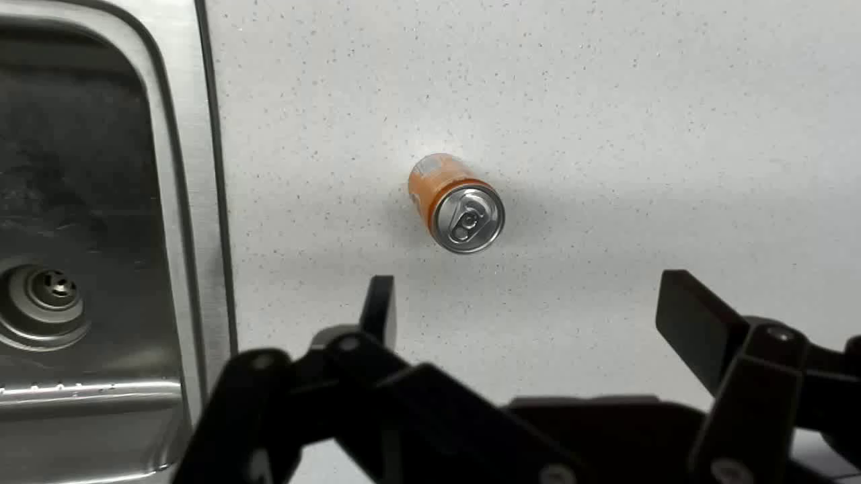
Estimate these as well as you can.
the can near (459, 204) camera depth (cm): 34.2
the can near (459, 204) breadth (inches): 2.1
